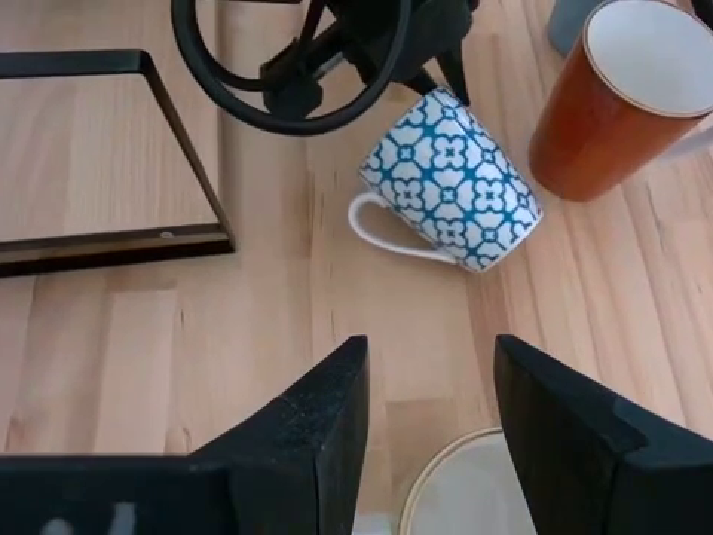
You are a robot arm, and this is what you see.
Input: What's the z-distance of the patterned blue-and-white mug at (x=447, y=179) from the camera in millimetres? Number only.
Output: 295
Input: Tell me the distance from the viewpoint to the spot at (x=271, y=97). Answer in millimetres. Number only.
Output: 275
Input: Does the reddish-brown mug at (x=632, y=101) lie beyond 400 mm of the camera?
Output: No
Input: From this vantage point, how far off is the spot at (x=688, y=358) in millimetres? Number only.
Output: 332
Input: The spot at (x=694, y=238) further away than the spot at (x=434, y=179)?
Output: Yes
